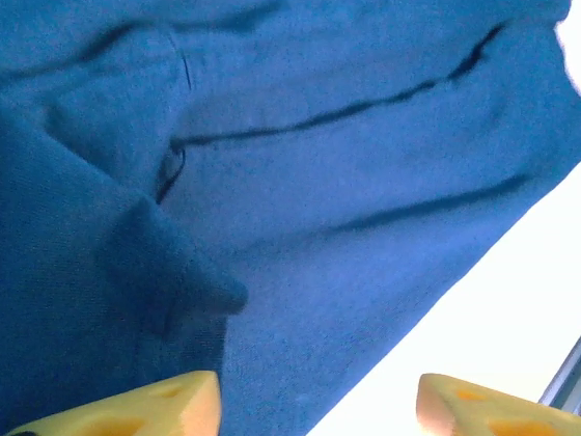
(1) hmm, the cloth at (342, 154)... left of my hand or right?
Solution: right
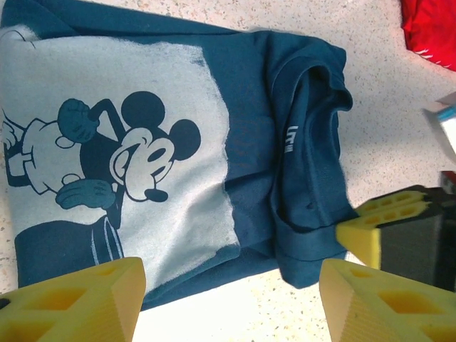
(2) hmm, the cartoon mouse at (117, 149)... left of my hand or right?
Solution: left
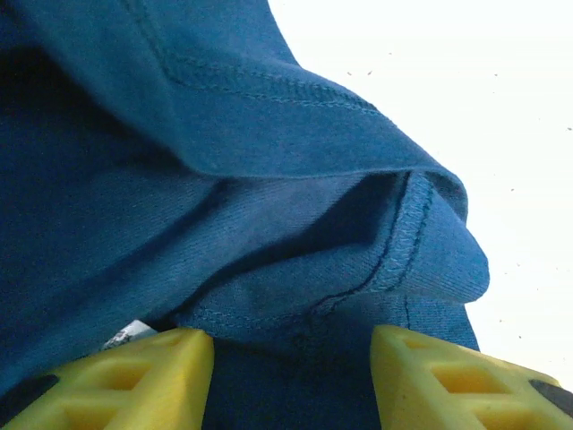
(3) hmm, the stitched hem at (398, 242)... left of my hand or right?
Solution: right
